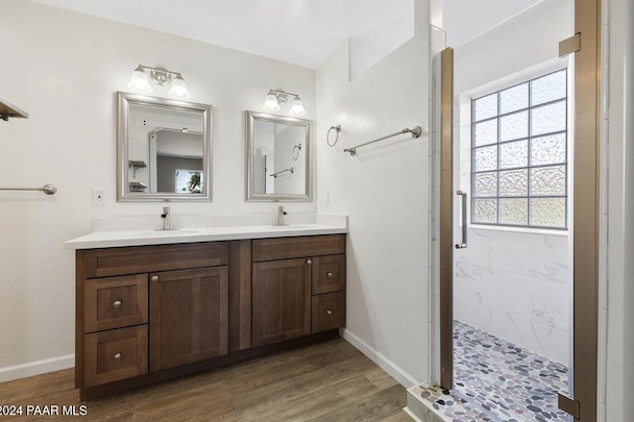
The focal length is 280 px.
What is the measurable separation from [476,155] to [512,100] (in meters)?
0.51

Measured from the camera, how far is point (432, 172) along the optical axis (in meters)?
1.53

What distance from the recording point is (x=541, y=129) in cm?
205

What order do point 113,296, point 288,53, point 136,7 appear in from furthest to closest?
point 288,53 → point 136,7 → point 113,296

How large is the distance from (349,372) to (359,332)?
1.15 feet

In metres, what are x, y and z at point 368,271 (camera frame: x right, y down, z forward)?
(0.38, 0.44, 2.06)

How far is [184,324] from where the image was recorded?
5.76 ft

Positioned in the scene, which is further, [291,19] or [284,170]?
[284,170]

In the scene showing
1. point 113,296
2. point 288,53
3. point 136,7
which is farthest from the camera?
point 288,53

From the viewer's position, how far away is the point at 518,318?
2.09 metres

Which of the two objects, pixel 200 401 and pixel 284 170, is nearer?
pixel 200 401

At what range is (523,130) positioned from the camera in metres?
2.17

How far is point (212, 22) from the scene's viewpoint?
2.05 meters

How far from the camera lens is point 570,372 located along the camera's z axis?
3.29 feet

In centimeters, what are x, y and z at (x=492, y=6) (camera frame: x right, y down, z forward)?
(117, -136, 184)

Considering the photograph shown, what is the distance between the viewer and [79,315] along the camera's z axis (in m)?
1.50

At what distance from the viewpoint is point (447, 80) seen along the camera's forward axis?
1451 mm

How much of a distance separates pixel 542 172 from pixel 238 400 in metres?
2.55

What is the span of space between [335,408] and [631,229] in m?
1.49

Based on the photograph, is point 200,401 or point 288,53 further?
point 288,53

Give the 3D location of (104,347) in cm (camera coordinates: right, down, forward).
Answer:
(-118, 76, 156)

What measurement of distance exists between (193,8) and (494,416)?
9.75 ft

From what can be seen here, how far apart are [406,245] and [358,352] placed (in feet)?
3.21
